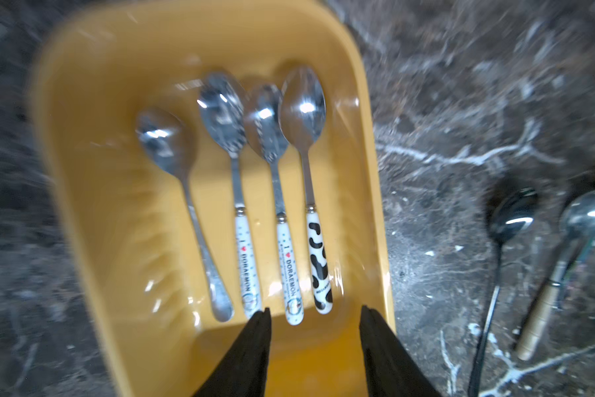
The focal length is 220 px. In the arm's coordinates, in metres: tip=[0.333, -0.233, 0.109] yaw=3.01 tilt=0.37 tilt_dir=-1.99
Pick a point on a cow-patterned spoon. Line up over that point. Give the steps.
Cow-patterned spoon: at (319, 261)
Where the gripper would land: (300, 242)
Offset right in the image ≈ 0.016 m
Offset up in the image ≈ -0.012 m
Image right, in the arm's axes = (cos(yaw), sin(yaw)) = (cos(3.01), sin(3.01)) = (-0.991, 0.131)
Image up, in the arm's axes = (-sin(yaw), cos(yaw)) = (-0.131, -0.991)
Move = offset right · image right + offset up · image up = 0.016 · (-0.991, 0.131) + (-0.012) · (-0.131, -0.991) = (-0.014, 0.014) m
New position = tip + move = (0.333, -0.233) + (-0.014, 0.014) = (0.319, -0.219) m
Distance to move = √((-0.014)² + 0.014²) = 0.01980 m
Lined up to begin with (within 0.02 m)? 0.01980 < 0.02, so yes
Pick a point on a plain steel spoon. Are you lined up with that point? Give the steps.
Plain steel spoon: at (197, 223)
Where the gripper would land: (300, 242)
Offset right in the image ≈ -0.082 m
Offset up in the image ≈ 0.018 m
Image right, in the arm's axes = (cos(yaw), sin(yaw)) = (cos(3.01), sin(3.01)) = (-0.991, 0.131)
Image up, in the arm's axes = (-sin(yaw), cos(yaw)) = (-0.131, -0.991)
Move = offset right · image right + offset up · image up = -0.082 · (-0.991, 0.131) + 0.018 · (-0.131, -0.991) = (0.079, -0.029) m
New position = tip + move = (0.333, -0.233) + (0.079, -0.029) = (0.412, -0.262) m
Distance to move = √(0.079² + (-0.029)²) = 0.084 m
Lined up (within 0.02 m)? 0.084 ≥ 0.02, so no
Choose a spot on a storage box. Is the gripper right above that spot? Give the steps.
Storage box: at (120, 205)
Where the gripper would land: (300, 242)
Offset right in the image ≈ -0.116 m
Offset up in the image ≈ 0.037 m
Image right, in the arm's axes = (cos(yaw), sin(yaw)) = (cos(3.01), sin(3.01)) = (-0.991, 0.131)
Image up, in the arm's axes = (-sin(yaw), cos(yaw)) = (-0.131, -0.991)
Move = offset right · image right + offset up · image up = -0.116 · (-0.991, 0.131) + 0.037 · (-0.131, -0.991) = (0.110, -0.052) m
New position = tip + move = (0.333, -0.233) + (0.110, -0.052) = (0.443, -0.285) m
Distance to move = √(0.110² + (-0.052)²) = 0.122 m
Lined up (within 0.02 m)? 0.122 ≥ 0.02, so no
